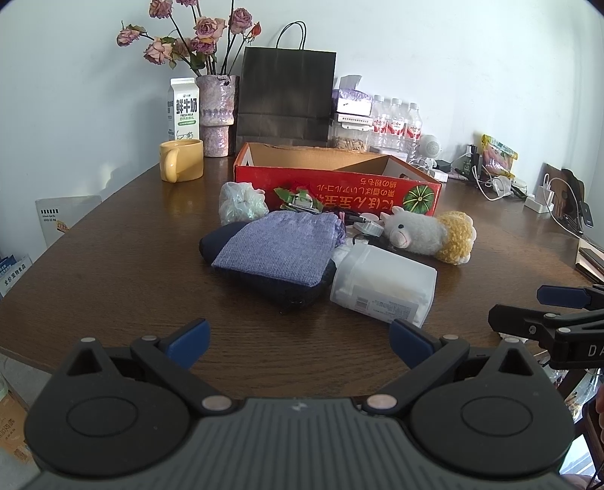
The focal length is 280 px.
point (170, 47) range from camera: 501 mm
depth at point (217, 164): 669 mm
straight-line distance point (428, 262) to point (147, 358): 332 mm
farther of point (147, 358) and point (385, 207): Point (385, 207)
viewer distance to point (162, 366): 73 mm
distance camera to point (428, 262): 332 mm
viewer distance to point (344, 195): 408 mm
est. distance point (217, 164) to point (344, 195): 403 mm
